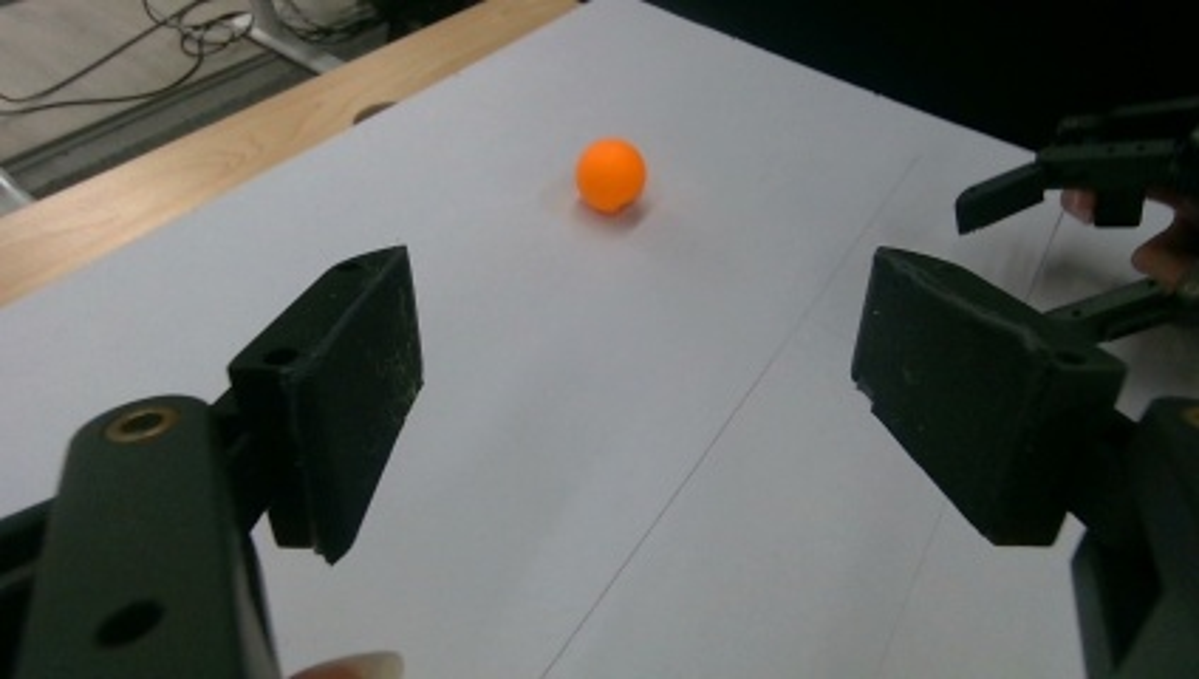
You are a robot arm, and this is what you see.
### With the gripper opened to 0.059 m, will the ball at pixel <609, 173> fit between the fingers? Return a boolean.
true

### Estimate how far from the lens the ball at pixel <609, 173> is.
334 mm or so.

